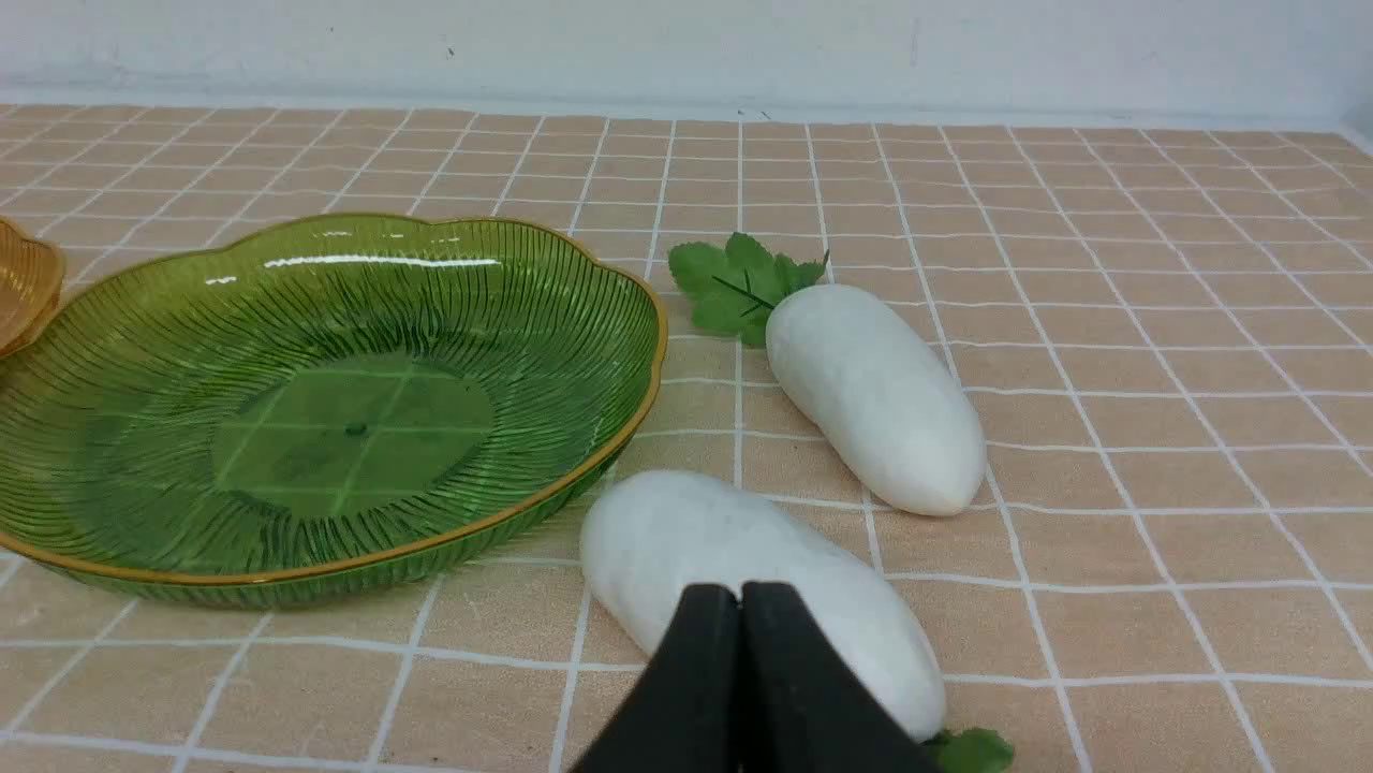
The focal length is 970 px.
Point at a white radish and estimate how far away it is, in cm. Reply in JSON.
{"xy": [865, 379], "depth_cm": 35.6}
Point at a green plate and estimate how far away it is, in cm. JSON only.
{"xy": [326, 398], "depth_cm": 41.5}
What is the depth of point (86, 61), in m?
0.76
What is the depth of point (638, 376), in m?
0.38
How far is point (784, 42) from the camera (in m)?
0.72
